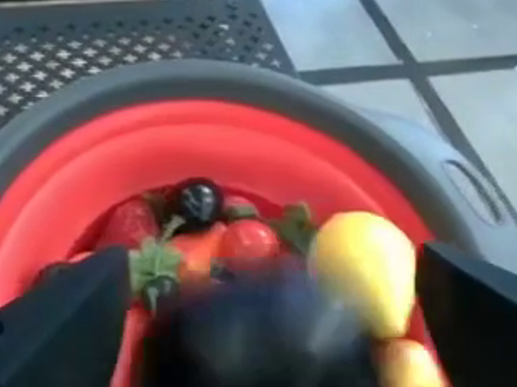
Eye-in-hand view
**Question:** Between saying the strawberry seen at (130, 226) is on the photo's right and saying it is on the photo's left, which is the mistake, the first or the second?
**Answer:** the first

**Question:** Is the strip of image to the left of the strawberry seen at (130, 226) narrower than the strip to its right?
**Answer:** yes

